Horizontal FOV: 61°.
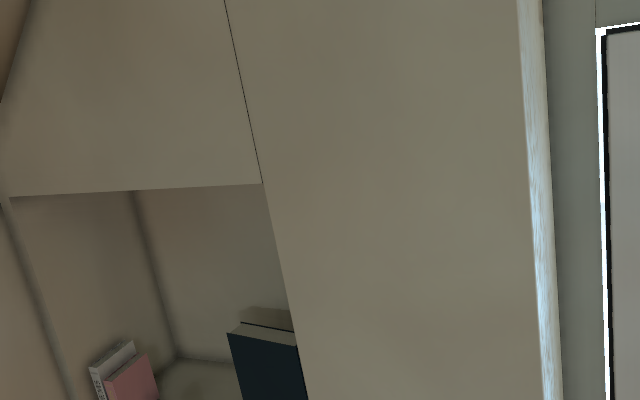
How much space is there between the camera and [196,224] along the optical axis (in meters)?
1.259

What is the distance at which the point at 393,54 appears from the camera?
64.0 centimetres

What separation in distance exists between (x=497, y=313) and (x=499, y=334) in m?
0.031

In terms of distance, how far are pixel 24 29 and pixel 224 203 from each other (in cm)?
51.0

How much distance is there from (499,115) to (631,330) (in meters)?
0.651

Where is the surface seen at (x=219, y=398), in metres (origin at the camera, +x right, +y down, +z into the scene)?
(-0.228, 0.451, 1.229)

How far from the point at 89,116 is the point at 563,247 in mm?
886

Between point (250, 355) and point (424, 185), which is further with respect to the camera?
point (250, 355)

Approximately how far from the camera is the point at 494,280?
68.1 cm

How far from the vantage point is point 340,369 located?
2.730 feet

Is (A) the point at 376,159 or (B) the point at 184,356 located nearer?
(A) the point at 376,159

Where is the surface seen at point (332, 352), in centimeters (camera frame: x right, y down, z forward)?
(1.9, 23.3, 82.7)

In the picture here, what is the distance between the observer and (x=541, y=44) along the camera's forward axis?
0.875 meters

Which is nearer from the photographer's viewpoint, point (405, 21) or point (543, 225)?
point (405, 21)

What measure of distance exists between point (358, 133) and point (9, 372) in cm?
85.7

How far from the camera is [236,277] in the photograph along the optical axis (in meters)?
1.262

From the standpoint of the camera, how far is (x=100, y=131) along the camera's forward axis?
876mm

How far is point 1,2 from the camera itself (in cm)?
80.3

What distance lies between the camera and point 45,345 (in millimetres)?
1124

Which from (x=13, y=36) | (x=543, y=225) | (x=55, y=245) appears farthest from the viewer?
(x=55, y=245)

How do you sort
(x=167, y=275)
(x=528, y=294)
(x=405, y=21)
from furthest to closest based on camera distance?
(x=167, y=275) > (x=528, y=294) > (x=405, y=21)

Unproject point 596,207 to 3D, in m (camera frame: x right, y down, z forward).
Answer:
(0.506, 0.014, 0.991)

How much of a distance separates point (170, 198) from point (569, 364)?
0.941 m
